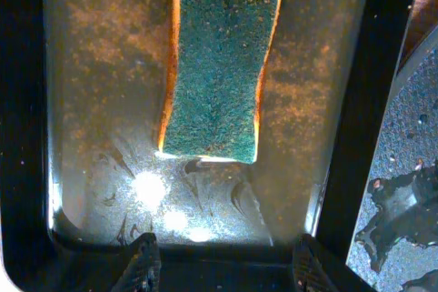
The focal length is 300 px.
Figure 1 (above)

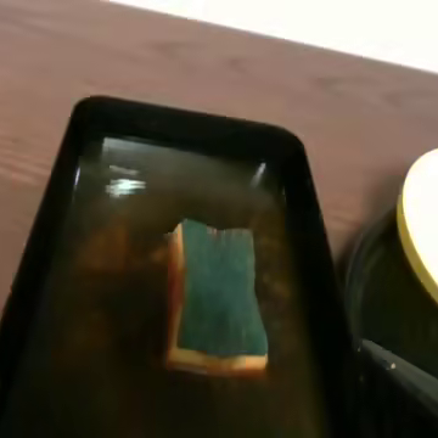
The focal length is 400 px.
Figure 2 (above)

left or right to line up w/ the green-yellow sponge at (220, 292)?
right
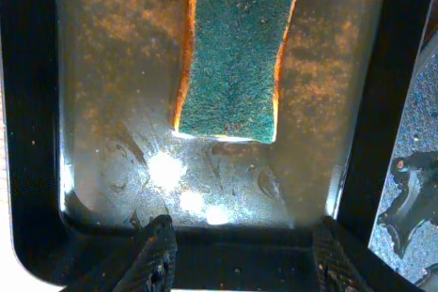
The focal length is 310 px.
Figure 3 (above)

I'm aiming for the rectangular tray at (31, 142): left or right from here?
left
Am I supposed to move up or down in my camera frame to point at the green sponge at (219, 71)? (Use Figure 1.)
up
